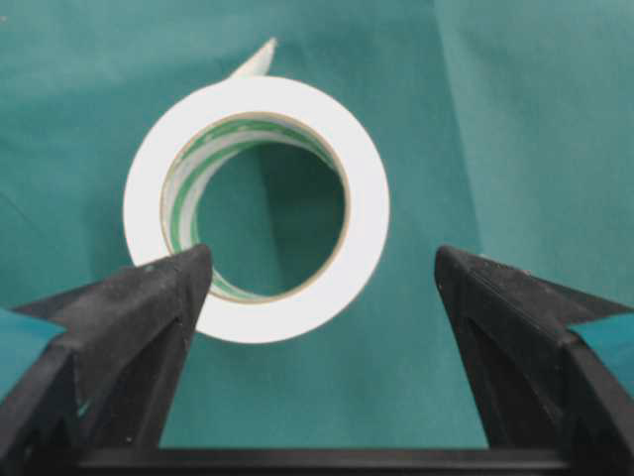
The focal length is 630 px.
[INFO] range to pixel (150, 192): 0.247 m
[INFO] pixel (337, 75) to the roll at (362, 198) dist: 0.094 m
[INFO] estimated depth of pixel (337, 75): 0.309 m
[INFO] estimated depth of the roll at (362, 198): 0.241 m
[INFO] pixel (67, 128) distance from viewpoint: 0.310 m
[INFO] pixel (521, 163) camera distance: 0.289 m
